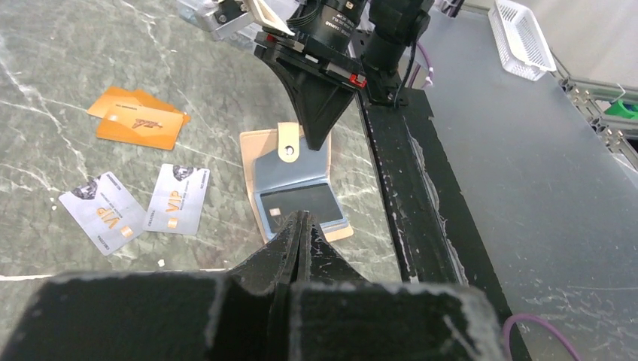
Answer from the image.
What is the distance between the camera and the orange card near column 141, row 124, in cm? About 39.7 cm.
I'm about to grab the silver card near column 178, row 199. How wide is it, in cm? Somewhere near 5.4 cm.
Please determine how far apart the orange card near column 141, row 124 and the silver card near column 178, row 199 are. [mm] I'd say 117 mm.
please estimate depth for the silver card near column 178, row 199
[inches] Around 14.1 in.
